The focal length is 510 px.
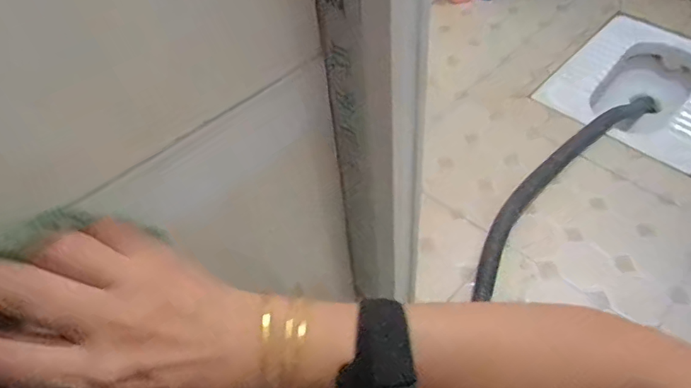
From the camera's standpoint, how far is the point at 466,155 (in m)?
1.125

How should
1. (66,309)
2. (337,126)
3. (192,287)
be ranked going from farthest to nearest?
(337,126) > (192,287) > (66,309)

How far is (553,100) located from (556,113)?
0.263ft

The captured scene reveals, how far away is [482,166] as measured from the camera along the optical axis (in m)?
1.104

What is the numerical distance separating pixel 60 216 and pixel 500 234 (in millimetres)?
858

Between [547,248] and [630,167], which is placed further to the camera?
[630,167]

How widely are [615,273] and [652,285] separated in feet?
0.219

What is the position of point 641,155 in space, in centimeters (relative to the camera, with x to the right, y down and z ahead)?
(67.7, -8.9, 111.1)

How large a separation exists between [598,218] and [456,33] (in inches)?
27.19

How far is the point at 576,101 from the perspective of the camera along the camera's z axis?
4.259 ft

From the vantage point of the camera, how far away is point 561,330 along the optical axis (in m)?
0.263

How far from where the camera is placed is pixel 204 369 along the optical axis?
24.1 cm

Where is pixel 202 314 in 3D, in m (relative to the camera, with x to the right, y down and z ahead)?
(-0.066, 0.057, 0.247)

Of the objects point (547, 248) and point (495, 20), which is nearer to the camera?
point (547, 248)

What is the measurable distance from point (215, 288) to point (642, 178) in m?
1.065

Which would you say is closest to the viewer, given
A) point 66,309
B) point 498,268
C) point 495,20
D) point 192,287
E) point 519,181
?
point 66,309

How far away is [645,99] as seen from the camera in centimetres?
153.0

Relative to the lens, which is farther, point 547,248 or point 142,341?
point 547,248

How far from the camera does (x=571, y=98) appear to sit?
1.293 meters

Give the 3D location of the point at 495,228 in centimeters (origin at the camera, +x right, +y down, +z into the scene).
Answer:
(29.8, 6.9, 98.8)

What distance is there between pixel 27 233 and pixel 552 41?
1.461 metres

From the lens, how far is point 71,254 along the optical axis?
0.699 ft

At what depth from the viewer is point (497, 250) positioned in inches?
37.36
